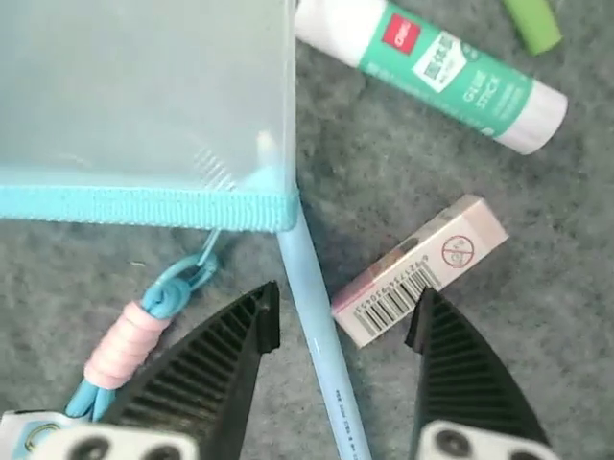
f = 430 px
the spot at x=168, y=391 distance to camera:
8.7 cm
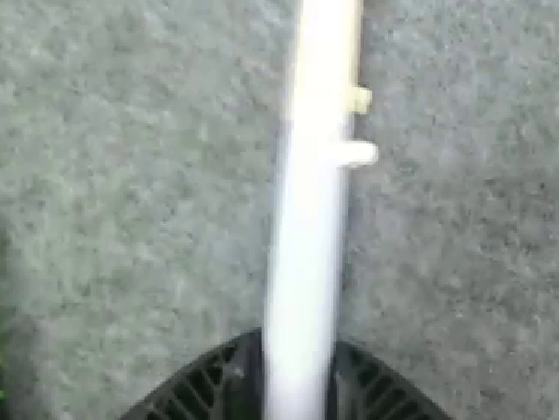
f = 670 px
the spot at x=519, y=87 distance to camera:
15.7 cm
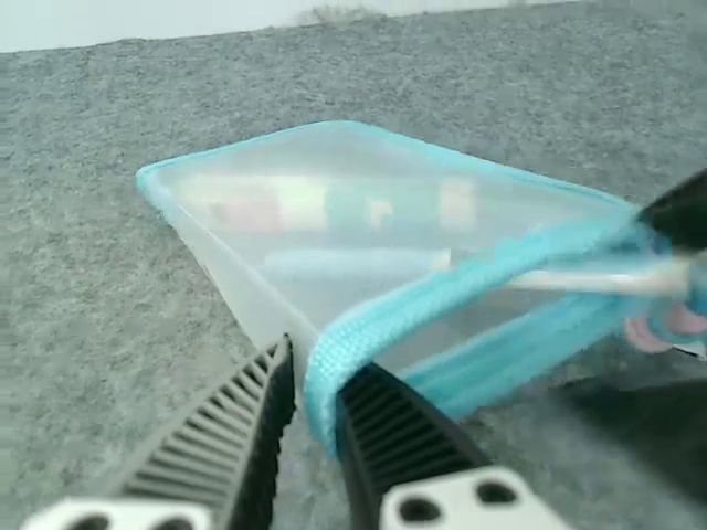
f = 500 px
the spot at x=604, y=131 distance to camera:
32.3 cm
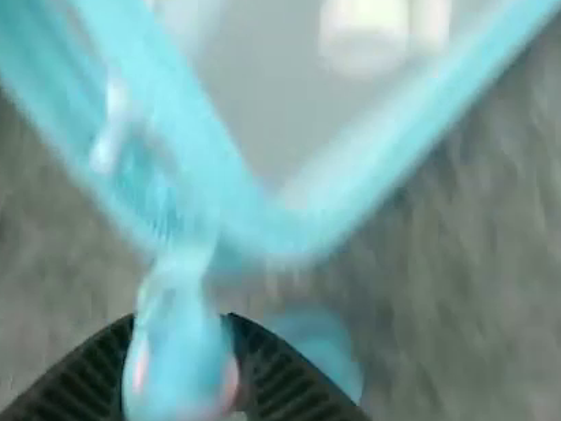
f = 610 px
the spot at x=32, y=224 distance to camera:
18.5 cm
